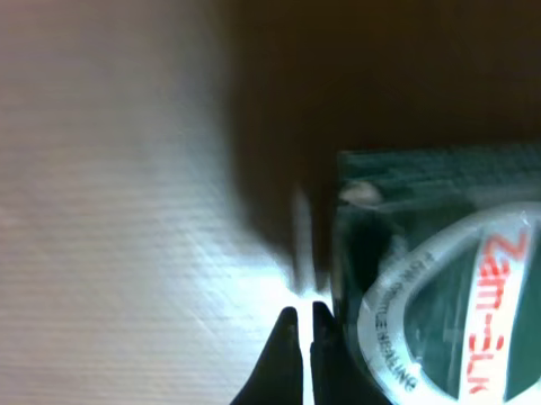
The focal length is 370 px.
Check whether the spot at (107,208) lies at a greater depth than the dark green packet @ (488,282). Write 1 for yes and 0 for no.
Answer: 1
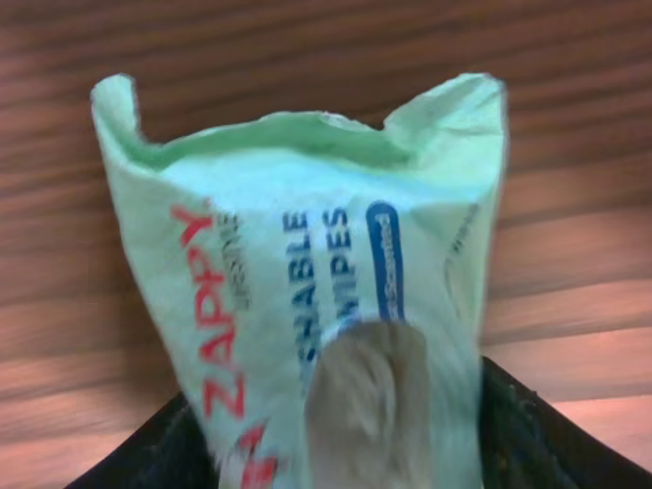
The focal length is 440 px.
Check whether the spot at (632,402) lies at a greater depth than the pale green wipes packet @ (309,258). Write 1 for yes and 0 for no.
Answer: 1
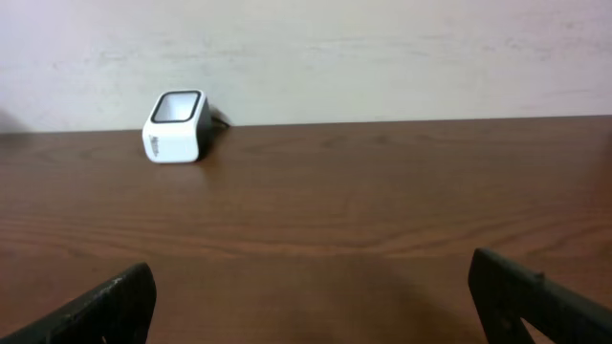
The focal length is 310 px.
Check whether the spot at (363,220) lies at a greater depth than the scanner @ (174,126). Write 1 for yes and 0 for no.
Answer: 0
